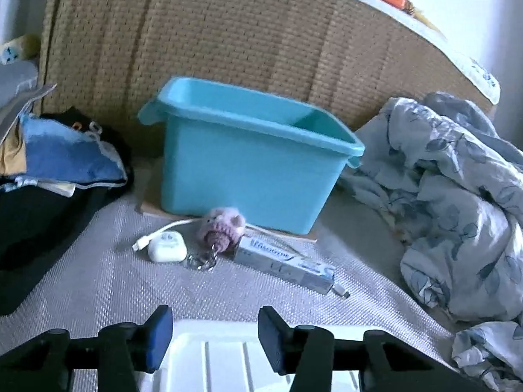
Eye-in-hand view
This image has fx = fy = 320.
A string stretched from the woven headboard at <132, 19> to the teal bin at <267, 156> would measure 368 millimeters.
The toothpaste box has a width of 32 millimeters.
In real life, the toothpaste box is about 121 millimeters long.
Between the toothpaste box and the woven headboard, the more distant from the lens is the woven headboard.
